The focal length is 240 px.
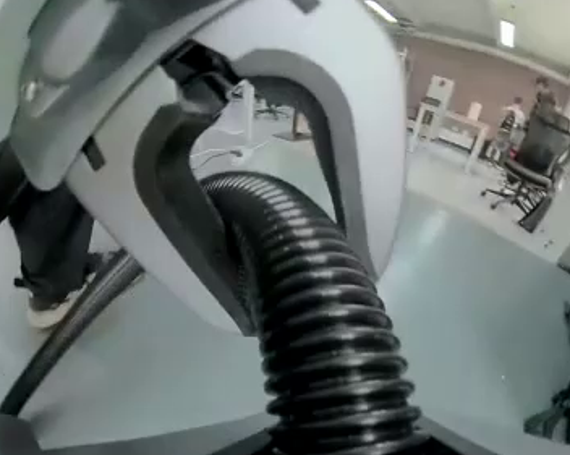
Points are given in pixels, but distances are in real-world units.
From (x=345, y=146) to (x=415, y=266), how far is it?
62.8 cm

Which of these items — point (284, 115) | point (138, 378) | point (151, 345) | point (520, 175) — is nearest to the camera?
point (138, 378)

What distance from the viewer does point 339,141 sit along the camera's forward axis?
94 mm

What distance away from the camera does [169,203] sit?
0.108m

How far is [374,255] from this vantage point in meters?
0.101

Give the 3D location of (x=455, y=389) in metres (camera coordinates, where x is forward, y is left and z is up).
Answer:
(0.299, -0.294, -0.284)

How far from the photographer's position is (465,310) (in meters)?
0.462

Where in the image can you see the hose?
(321,337)

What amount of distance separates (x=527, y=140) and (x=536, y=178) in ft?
2.007

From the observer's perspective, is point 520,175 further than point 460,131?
No

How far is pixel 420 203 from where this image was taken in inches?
38.78

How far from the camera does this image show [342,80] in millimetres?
81

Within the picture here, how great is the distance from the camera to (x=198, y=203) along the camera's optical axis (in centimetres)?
12.2

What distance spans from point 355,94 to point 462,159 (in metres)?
5.061

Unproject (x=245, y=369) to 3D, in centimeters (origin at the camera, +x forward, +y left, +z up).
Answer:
(37.6, 7.8, -23.2)

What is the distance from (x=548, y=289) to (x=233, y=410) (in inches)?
39.85

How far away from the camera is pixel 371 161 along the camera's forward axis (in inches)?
3.62
